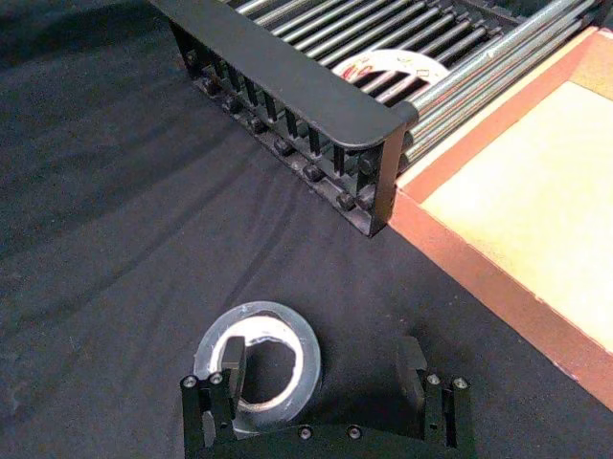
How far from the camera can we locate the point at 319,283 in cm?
21.8

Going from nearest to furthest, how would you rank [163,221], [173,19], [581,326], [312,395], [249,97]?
[312,395]
[581,326]
[173,19]
[163,221]
[249,97]

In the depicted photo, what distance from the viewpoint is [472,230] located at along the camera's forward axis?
22.6cm

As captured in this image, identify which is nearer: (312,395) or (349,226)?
(312,395)

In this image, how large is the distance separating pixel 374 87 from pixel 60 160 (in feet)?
0.818

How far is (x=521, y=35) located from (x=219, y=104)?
213 millimetres

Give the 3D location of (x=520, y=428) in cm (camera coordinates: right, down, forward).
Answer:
(9.7, 8.9, 17.2)

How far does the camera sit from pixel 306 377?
16.8 centimetres

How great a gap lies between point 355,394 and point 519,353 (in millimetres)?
85

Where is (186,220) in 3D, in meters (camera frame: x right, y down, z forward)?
(-0.081, -0.010, 0.250)

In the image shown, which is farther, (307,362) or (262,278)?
(262,278)

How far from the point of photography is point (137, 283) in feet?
0.750

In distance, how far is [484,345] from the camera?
0.192 m

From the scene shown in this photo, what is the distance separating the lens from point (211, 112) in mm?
304

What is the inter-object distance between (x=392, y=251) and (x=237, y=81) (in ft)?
0.558

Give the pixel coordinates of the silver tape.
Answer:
[287,331]

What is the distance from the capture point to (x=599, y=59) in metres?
0.264

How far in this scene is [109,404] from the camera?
0.633ft

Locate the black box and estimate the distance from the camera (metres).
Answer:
(287, 80), 0.179 metres
